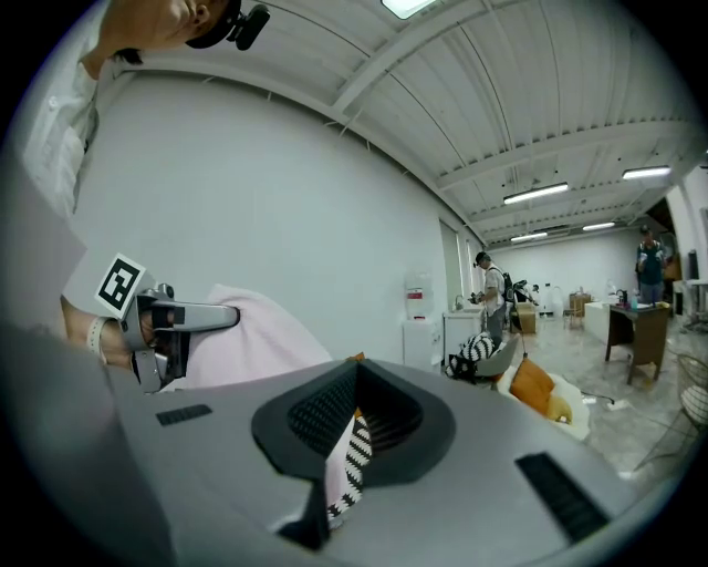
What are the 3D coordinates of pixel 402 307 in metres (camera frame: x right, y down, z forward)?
(0.453, 0.266, 1.642)

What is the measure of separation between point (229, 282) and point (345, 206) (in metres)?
1.03

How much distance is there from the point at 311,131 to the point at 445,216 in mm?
2788

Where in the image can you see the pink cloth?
(260, 333)

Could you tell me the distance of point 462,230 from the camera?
3.80m

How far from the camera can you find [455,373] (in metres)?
1.08

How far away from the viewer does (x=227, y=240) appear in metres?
0.77

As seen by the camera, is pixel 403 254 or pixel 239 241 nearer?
pixel 239 241

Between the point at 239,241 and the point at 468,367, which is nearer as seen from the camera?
the point at 239,241

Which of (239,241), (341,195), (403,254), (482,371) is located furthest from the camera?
(403,254)

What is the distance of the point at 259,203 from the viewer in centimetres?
89.5

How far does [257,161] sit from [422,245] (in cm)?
195.7

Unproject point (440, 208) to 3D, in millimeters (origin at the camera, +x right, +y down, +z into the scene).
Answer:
(1561, -1348, 2790)

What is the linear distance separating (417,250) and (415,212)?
57.1 cm

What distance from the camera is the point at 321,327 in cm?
107.1

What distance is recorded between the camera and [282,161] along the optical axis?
100.1 centimetres

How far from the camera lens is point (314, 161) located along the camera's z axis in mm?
1171

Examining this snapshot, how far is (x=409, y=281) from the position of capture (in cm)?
161.5
